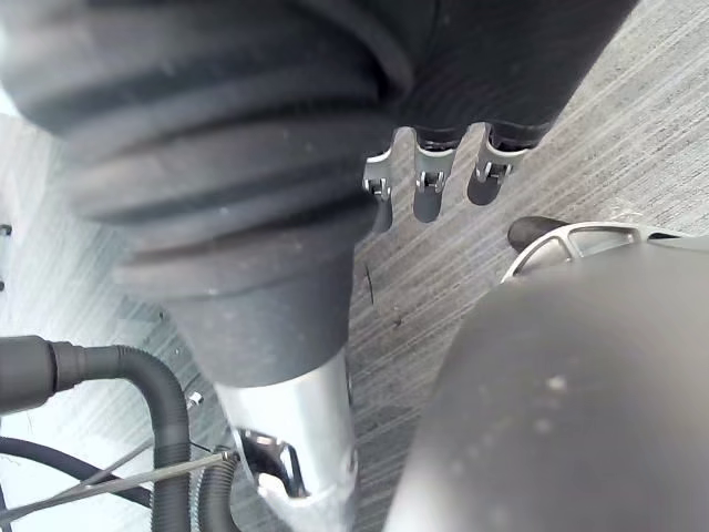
Input: For this photo, is the floor seen at (620, 132) or the spot at (343, 500) closer to the camera?
A: the spot at (343, 500)
B: the floor seen at (620, 132)
Output: A
Input: Does the spot at (544, 91) sit beyond the 13cm mark from the camera?
A: Yes
B: No
Output: B
Input: From where this photo was taken, how far away is the spot at (616, 463)?
A: 4cm
B: 7cm
Output: B
Input: How far does the spot at (332, 390) lie from the point of view of this shot?
A: 2cm
B: 8cm
C: 4cm
Output: B
Input: Can you see whether the spot at (587, 392) or the spot at (352, 376) is farther from the camera?
A: the spot at (587, 392)
B: the spot at (352, 376)
Output: B
Input: The spot at (352, 376) to the spot at (544, 91), how far?
A: 116cm
B: 44cm
C: 72cm
Output: C
Input: Roughly how far is the floor seen at (620, 132) from the spot at (616, 463) in the actual scene?
A: 63cm
B: 112cm
C: 199cm
Output: A
